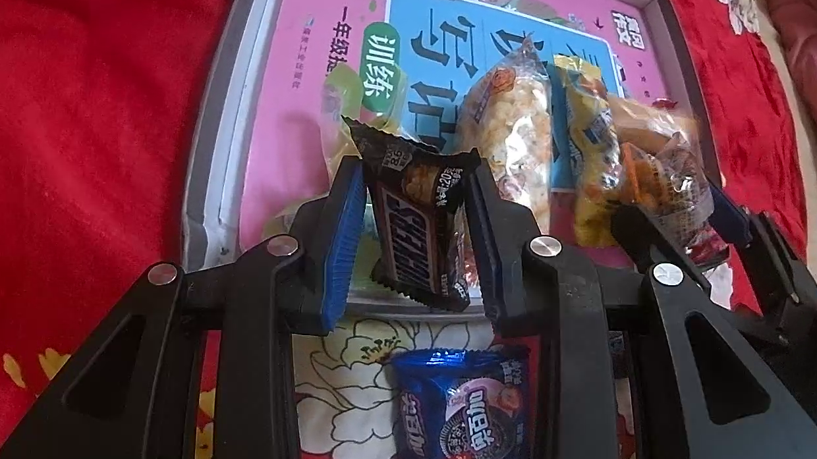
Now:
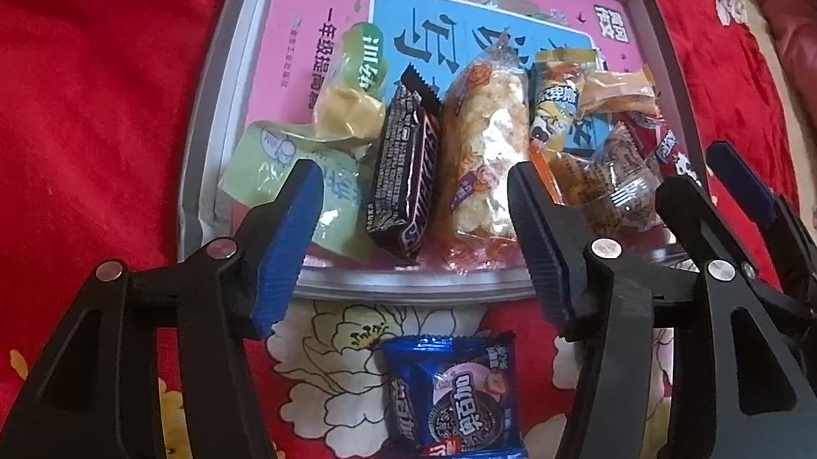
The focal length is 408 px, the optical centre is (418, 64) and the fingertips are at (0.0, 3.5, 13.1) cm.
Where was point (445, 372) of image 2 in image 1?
[459, 388]
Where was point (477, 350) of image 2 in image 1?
[490, 364]
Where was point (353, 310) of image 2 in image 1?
[364, 324]
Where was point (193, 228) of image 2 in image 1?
[198, 238]
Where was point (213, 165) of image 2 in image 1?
[218, 172]
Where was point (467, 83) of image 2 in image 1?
[489, 88]
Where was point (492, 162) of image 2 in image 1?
[514, 173]
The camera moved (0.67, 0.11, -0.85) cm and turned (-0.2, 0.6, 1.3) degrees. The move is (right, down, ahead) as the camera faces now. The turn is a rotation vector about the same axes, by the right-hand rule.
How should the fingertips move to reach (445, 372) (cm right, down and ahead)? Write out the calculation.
Same point in image 1: (459, 388)
Lens distortion: too large to triangulate
Depth by eye: about 13.6 cm
Right of the camera: about 1.2 cm
Down from the camera: about 13.1 cm
Offset = (right, down, depth) - fingertips = (1.2, 13.1, 13.6) - (0.0, 3.5, 13.1) = (1.2, 9.6, 0.5) cm
Between the fingers? no
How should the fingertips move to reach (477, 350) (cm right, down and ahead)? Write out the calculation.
Same point in image 1: (490, 364)
Lens distortion: too large to triangulate
Depth by eye: about 14.9 cm
Right of the camera: about 2.6 cm
Down from the camera: about 12.9 cm
Offset = (right, down, depth) - fingertips = (2.6, 12.9, 14.9) - (0.0, 3.5, 13.1) = (2.6, 9.4, 1.8) cm
Between the fingers? no
